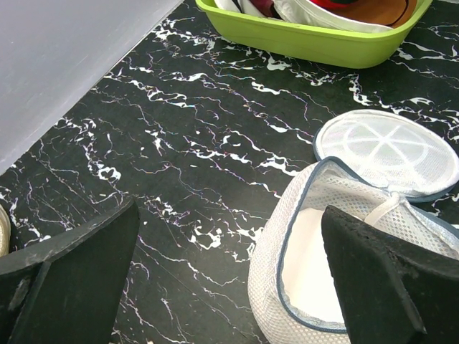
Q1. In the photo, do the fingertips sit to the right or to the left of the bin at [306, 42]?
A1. left

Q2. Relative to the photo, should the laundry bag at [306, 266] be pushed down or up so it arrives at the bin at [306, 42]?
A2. up

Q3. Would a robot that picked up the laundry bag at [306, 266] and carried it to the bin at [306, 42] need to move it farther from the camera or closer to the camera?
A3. farther

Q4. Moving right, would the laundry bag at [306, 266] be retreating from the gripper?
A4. Yep.

